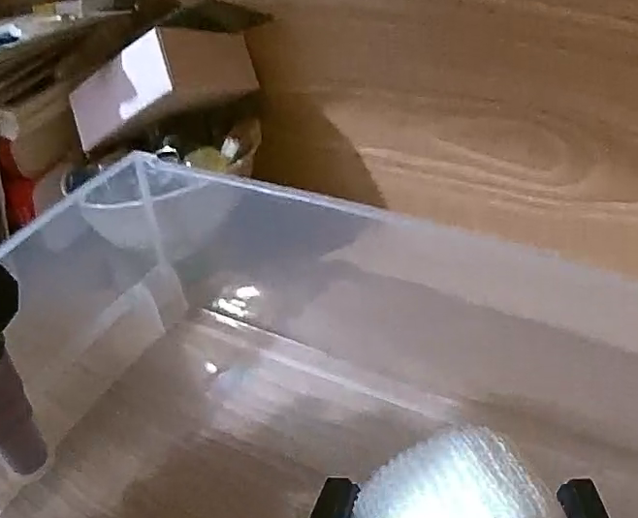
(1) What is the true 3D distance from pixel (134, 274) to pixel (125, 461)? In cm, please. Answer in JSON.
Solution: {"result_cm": 8.4}
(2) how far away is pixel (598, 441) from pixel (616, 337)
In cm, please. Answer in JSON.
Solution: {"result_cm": 5.1}
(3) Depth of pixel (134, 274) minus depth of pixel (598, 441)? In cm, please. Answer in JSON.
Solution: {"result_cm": 6.7}
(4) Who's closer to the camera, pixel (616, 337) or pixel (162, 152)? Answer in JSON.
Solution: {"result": "pixel (616, 337)"}
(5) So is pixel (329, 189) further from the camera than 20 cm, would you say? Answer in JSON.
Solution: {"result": true}
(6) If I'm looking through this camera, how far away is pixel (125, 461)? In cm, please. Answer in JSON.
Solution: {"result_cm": 21.7}
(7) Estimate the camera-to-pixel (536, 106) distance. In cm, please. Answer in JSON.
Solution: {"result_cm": 25.6}
